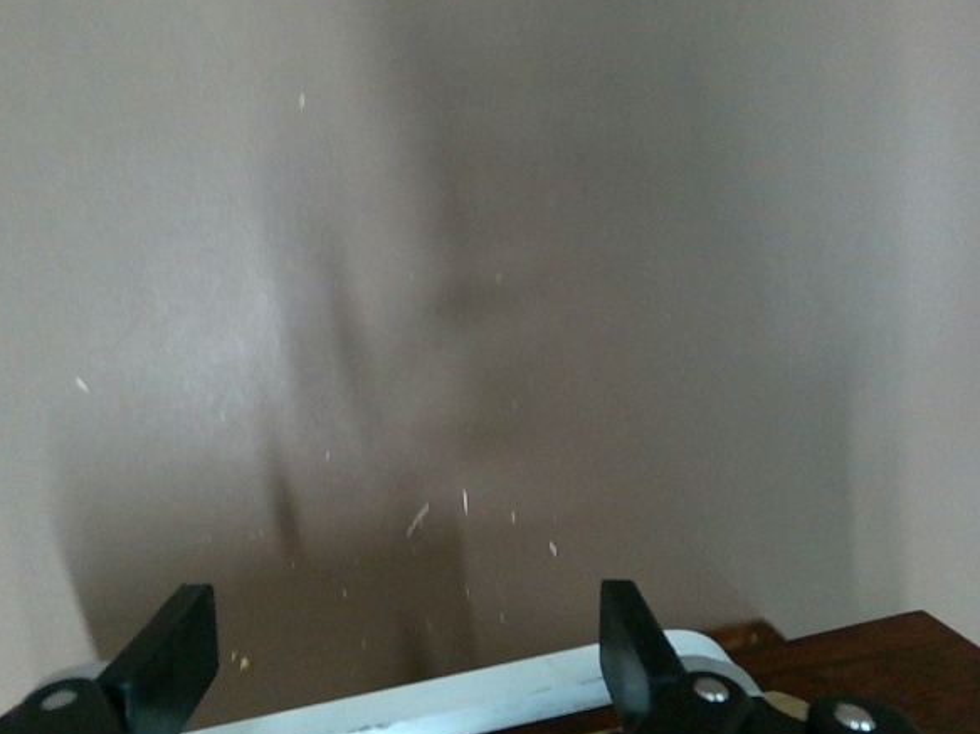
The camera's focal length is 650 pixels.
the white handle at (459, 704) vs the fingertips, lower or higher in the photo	lower
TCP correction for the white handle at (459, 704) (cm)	1.4 to the right and 4.3 down
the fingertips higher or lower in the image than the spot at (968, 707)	higher
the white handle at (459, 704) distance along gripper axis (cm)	2.6
